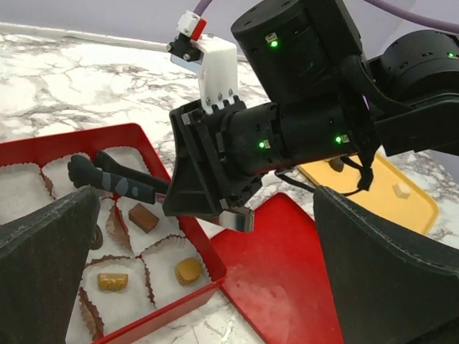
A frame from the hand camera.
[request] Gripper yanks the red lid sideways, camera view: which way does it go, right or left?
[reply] left
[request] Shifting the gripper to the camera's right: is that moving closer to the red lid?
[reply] yes
